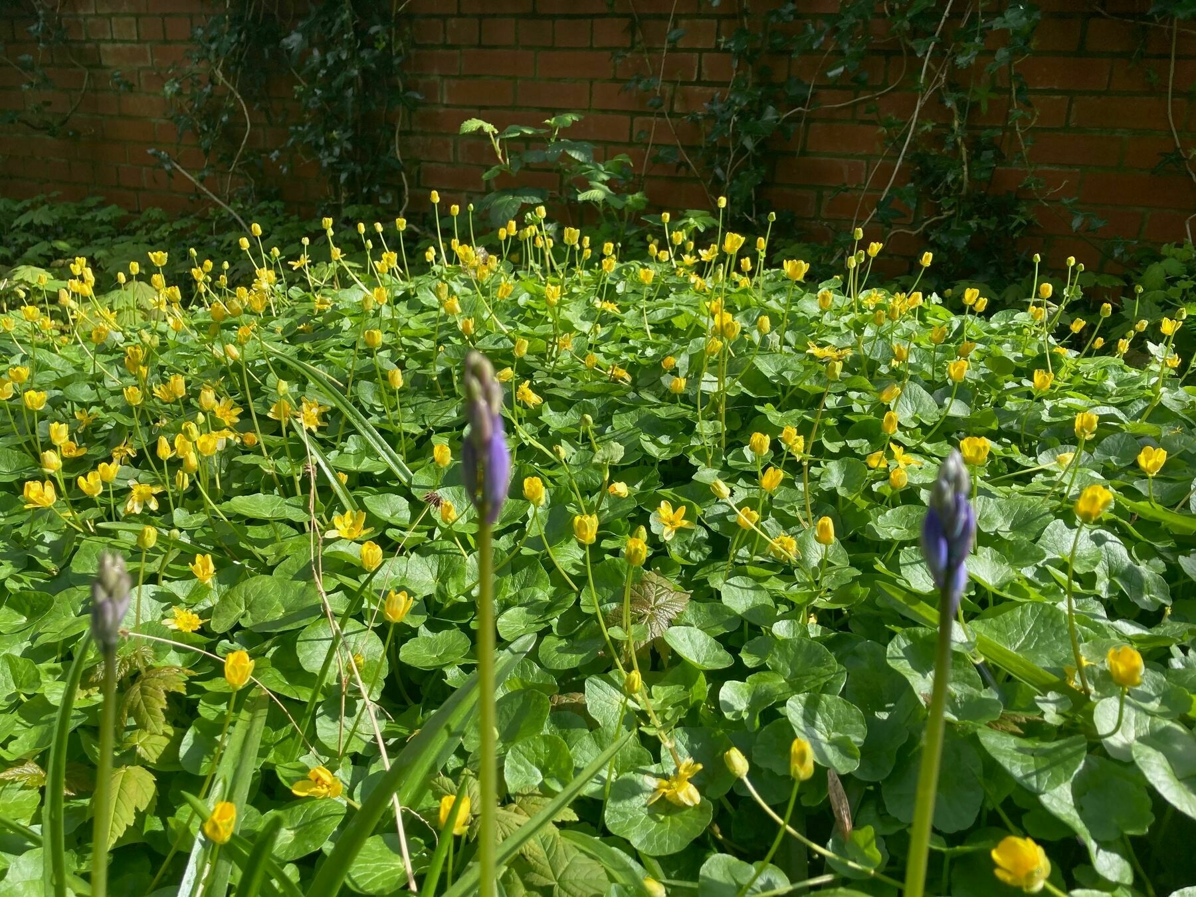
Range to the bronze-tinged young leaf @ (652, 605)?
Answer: 0.62 metres from the camera.
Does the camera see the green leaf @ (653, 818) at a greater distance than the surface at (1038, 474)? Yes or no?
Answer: no
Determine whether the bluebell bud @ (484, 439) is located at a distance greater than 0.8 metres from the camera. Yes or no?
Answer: no
